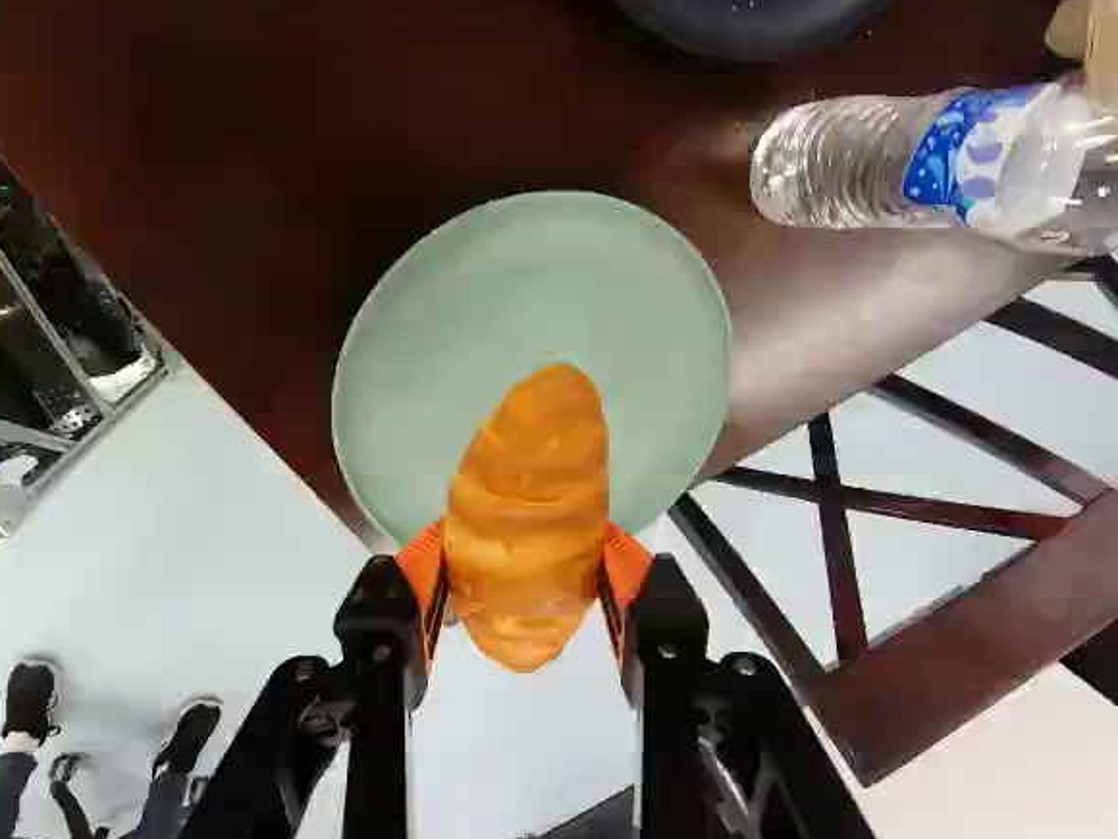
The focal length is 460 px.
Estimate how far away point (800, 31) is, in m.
0.221
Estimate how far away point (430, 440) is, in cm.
28.6
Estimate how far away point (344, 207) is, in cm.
22.2
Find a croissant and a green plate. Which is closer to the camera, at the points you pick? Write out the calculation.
Croissant: at (542, 460), depth ≈ 14.9 cm
Green plate: at (463, 336), depth ≈ 26.1 cm
Depths: 14.9 < 26.1
Closer to the camera: croissant
